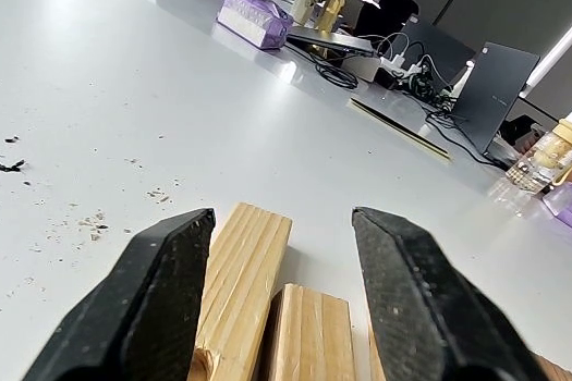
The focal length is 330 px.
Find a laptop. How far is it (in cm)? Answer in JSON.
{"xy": [483, 89], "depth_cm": 89.3}
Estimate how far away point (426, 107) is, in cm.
101.2
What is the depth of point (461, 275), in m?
0.063
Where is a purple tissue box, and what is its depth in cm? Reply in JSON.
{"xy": [253, 19], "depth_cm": 56.9}
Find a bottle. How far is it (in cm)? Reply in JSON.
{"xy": [562, 147], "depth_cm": 66.2}
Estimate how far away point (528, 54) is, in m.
0.731
